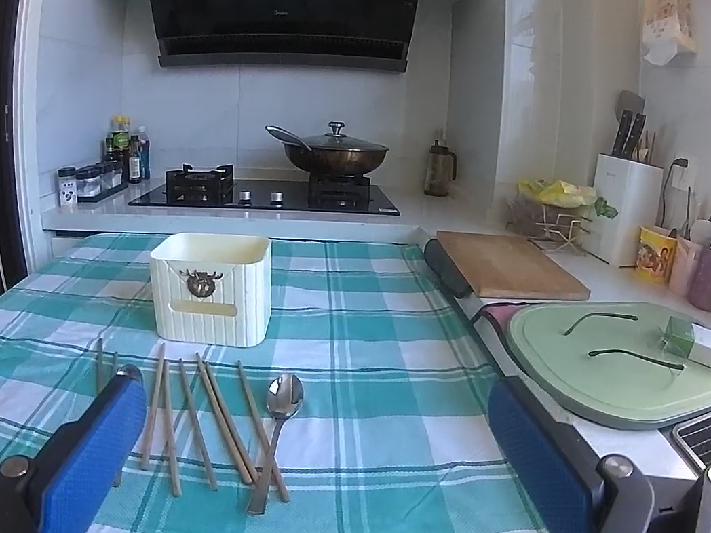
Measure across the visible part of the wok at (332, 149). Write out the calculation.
Real span ≈ 29.8 cm
Edges: (285, 151), (386, 147)
Span in the image = √((386 − 285)² + (151 − 147)²) = 101 px
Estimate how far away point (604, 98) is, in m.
0.804
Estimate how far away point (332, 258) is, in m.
0.922
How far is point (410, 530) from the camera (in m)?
0.289
